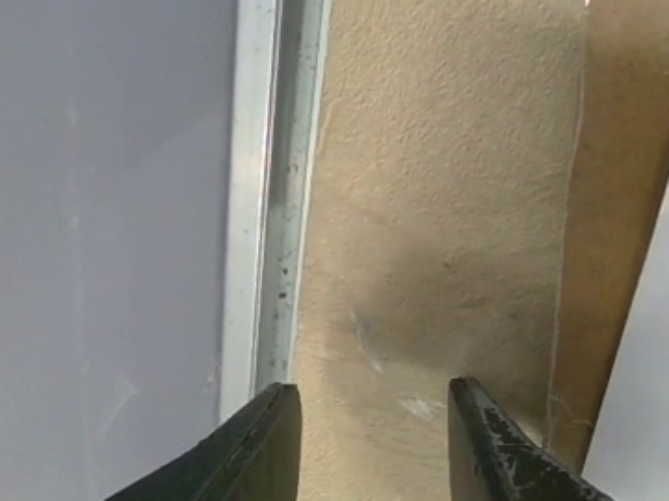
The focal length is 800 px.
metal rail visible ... yes
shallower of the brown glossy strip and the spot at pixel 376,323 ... the brown glossy strip
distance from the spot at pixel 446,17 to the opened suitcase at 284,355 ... not in frame
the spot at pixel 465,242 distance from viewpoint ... 13.5cm
